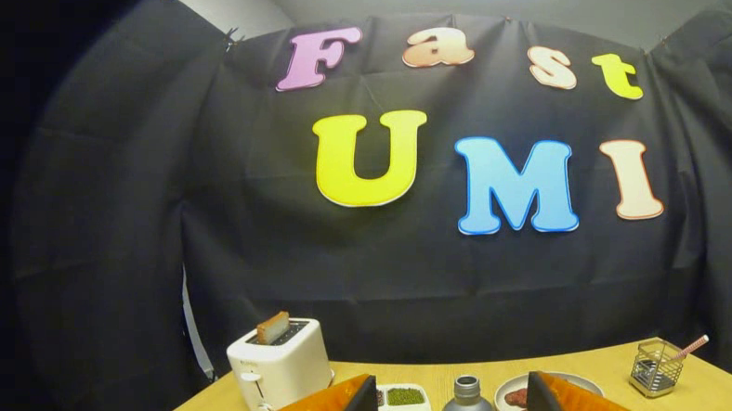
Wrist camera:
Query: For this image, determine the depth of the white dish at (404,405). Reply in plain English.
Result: The white dish at (404,405) sits about 44.0 cm away.
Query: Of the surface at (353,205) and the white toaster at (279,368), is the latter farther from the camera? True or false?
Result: false
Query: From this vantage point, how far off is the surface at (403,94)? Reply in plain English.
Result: Somewhere near 84.4 cm.
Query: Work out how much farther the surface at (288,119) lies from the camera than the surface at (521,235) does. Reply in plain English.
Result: The surface at (288,119) is 19.0 cm farther back.
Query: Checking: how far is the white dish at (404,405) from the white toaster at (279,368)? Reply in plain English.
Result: That's roughly 24.5 cm.
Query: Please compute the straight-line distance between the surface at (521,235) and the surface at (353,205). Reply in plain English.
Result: Roughly 44.3 cm.
